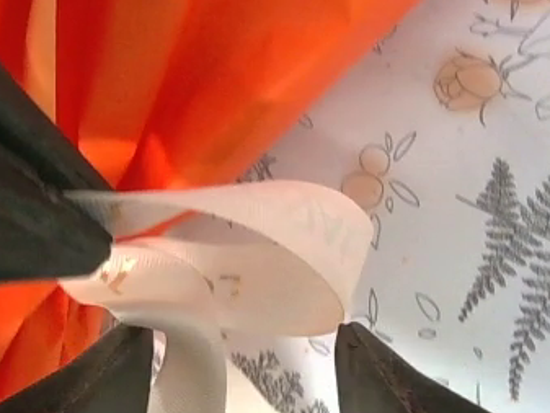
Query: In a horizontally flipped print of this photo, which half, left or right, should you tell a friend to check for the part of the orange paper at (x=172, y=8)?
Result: Right
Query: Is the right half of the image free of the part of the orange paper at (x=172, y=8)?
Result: Yes
